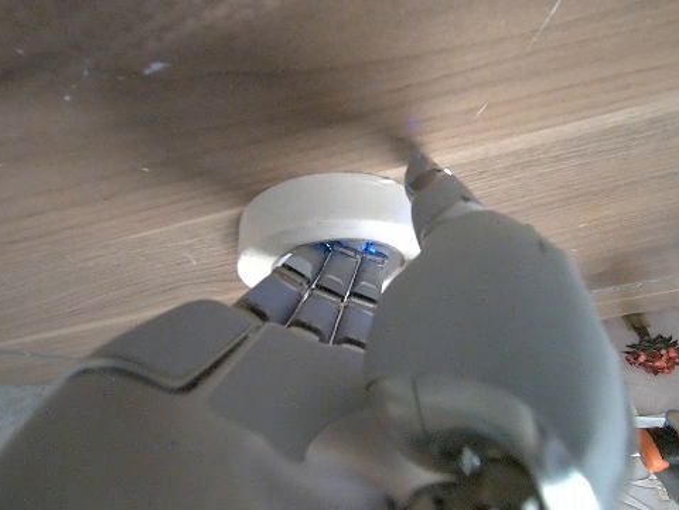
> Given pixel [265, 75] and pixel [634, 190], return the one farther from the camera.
pixel [634, 190]
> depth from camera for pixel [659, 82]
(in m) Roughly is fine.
0.12
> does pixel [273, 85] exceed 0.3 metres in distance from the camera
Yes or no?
no
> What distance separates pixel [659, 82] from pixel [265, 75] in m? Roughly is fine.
0.15
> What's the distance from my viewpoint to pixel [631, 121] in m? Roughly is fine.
0.13
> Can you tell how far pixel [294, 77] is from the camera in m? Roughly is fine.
0.11
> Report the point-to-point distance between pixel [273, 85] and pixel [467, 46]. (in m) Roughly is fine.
0.07
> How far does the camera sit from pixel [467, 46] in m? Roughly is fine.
0.10
